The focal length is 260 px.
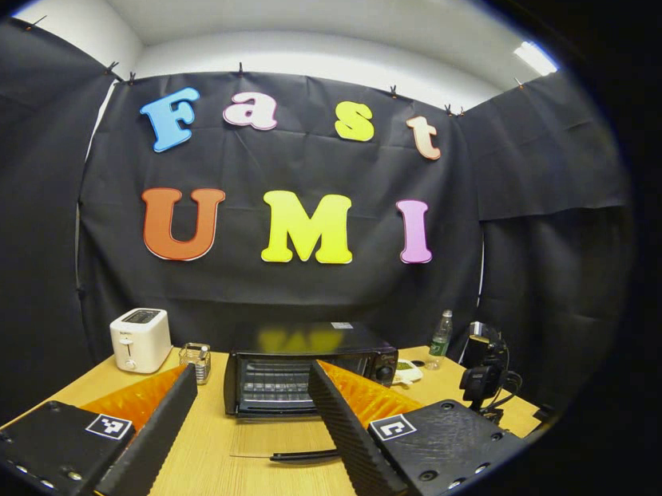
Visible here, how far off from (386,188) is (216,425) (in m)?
0.98

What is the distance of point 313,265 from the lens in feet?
2.80

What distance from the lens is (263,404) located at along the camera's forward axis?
390 mm

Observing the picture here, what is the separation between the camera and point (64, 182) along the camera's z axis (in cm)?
44.9

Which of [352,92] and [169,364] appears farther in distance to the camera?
[352,92]

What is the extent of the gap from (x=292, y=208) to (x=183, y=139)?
19.95 inches

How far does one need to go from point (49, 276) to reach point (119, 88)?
942 millimetres

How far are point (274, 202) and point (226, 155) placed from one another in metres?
0.26

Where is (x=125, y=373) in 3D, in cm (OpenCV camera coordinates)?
(-46.0, 35.0, 38.6)

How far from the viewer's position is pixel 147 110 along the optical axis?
680 mm

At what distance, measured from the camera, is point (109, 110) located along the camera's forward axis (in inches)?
22.83

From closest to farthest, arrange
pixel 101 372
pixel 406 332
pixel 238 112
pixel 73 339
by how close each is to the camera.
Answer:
pixel 101 372, pixel 73 339, pixel 238 112, pixel 406 332

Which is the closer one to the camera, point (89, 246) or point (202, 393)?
point (202, 393)

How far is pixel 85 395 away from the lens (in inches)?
9.34

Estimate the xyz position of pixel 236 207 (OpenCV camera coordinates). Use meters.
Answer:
(-0.306, -0.155, 0.792)

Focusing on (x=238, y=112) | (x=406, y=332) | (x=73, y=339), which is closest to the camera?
(x=73, y=339)

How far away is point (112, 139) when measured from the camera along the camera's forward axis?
602 mm

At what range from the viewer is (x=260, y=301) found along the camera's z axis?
792 mm

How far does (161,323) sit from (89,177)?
661 mm

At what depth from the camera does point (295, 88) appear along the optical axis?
0.88 m

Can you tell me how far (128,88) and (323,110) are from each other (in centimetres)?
86.6

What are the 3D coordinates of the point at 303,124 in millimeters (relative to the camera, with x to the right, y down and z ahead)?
(-72, -540, 882)

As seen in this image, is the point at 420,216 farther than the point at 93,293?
Yes
